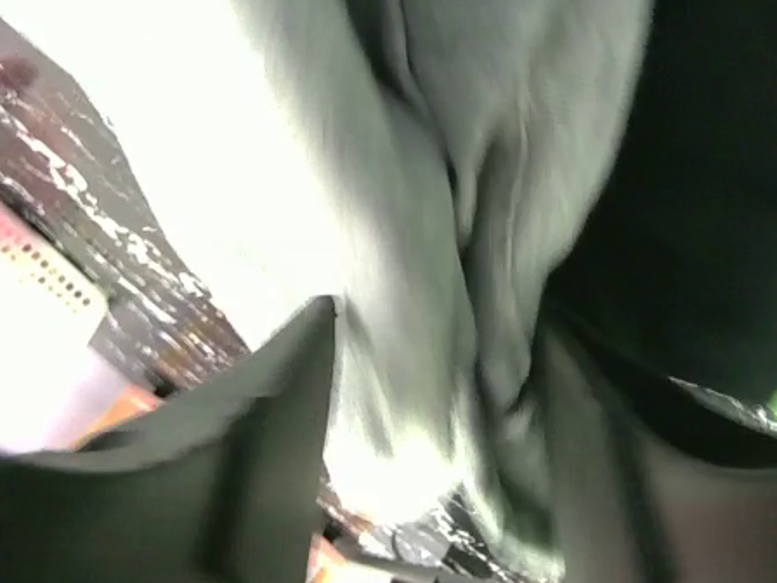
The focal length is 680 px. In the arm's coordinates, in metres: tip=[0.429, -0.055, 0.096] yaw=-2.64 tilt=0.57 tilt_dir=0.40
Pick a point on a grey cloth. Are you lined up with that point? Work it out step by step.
Grey cloth: pixel (361, 91)
Spot straight below the gripper: (432, 312)
Gap right in the picture ≈ -0.013 m
Gap up in the picture ≈ 0.053 m
Picture right, in the arm's axes = (cos(yaw), sin(yaw)) = (cos(-2.64), sin(-2.64)) = (-0.877, -0.481)
Picture up, in the arm's axes = (-sin(yaw), cos(yaw)) = (0.481, -0.877)
Move = gap right × picture right + gap up × picture up = -0.013 × (-0.877, -0.481) + 0.053 × (0.481, -0.877) = (0.037, -0.040) m
Target = tip + move = (0.429, -0.055) + (0.037, -0.040) = (0.466, -0.095) m
Distance to move = √(0.037² + (-0.040)²) = 0.054 m
Lined up (within 0.02 m)? 0.054 ≥ 0.02, so no
